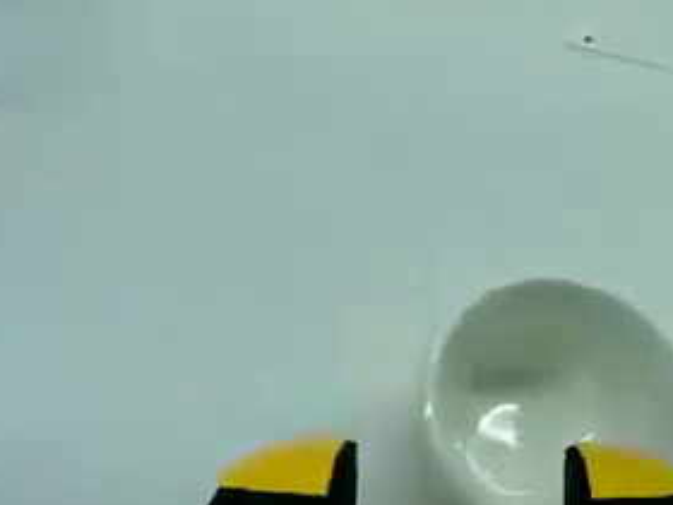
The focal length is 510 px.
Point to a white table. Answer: (265, 123)
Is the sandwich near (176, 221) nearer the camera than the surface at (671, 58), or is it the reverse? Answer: sandwich not visible
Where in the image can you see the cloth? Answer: cloth not found
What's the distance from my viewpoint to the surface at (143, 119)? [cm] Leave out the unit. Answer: 32.2
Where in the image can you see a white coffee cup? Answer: (554, 400)
